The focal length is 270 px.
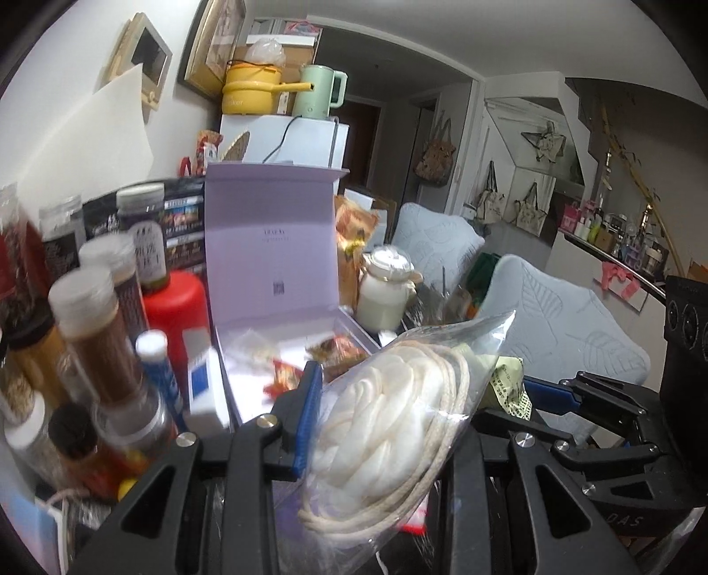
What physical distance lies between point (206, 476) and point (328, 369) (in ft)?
1.049

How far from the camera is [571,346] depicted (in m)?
0.422

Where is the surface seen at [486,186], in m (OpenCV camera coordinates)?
(1.096, -0.921, 1.891)

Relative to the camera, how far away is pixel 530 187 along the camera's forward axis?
202.7 cm

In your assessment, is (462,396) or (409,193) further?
(409,193)

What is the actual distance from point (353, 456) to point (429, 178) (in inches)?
97.31

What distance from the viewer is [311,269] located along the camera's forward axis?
17.71 inches

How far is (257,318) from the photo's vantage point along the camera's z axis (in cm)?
40.9

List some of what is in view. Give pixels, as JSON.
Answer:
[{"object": "clear plastic bag", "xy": [397, 425]}]

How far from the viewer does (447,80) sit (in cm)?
171.5

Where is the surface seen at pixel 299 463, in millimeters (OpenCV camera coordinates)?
(-15, 45, 64)

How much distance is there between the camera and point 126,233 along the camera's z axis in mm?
199

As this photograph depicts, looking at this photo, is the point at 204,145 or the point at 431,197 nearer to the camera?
the point at 204,145

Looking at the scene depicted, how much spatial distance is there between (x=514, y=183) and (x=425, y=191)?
2.882ft

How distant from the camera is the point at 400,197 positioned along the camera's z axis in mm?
3202

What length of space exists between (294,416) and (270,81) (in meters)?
1.097

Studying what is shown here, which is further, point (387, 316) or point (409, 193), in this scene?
point (409, 193)

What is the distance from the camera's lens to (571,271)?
4.407ft
